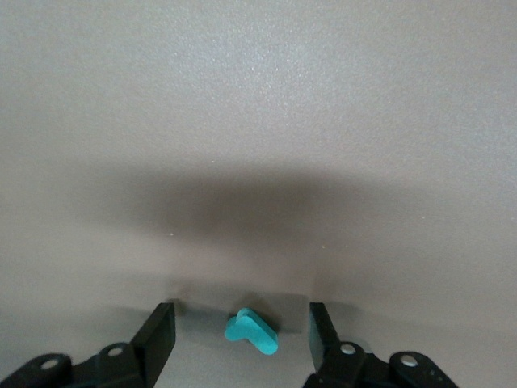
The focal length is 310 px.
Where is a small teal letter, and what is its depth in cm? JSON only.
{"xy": [252, 331], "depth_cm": 15.0}
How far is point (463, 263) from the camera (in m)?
0.150
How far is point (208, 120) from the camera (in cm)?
13.6
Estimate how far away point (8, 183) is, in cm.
14.3
